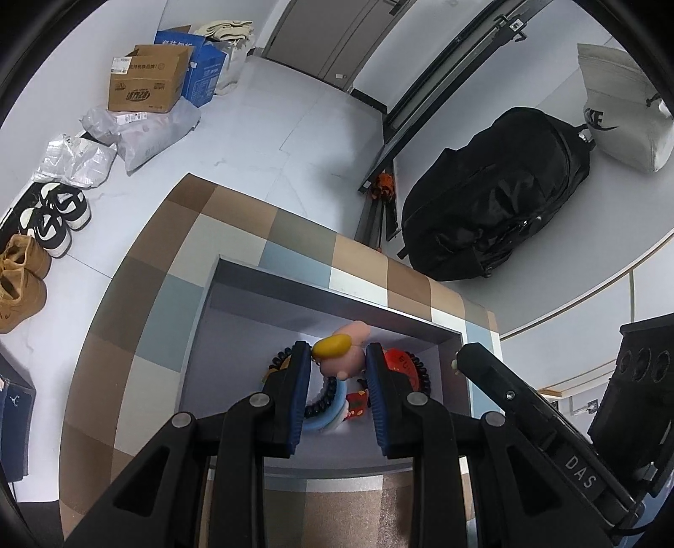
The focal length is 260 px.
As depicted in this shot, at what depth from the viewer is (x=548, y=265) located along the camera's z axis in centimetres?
36.0

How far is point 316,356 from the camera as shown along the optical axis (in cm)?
11.7

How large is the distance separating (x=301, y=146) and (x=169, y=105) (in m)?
0.625

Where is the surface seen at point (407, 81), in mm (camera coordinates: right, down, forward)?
(598, -1737, 1626)

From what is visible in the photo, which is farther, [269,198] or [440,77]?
[440,77]

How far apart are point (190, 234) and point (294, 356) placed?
5.51 inches

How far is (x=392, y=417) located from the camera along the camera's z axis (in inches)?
2.86

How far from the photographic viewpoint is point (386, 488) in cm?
15.6

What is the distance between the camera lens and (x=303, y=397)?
0.289ft

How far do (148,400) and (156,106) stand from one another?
0.928 metres

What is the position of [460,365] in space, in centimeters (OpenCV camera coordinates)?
(6.8, 4.3, 12.7)

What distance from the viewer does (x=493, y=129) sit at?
1.245 feet

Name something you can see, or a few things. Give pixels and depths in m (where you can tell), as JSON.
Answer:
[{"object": "black bag", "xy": [493, 202], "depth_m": 0.363}, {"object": "light blue ring", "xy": [339, 401]}, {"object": "black coiled hair tie", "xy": [421, 371]}, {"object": "red ornament", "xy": [398, 365]}, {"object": "white bag", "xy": [619, 106]}, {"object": "open grey box", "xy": [337, 291]}]

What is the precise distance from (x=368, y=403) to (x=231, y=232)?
0.549 ft

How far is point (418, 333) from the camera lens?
185 millimetres

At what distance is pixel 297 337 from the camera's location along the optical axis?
18.4 cm

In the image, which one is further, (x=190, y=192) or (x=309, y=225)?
(x=309, y=225)

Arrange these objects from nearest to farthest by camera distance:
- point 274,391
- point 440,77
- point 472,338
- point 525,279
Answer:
point 274,391
point 472,338
point 525,279
point 440,77
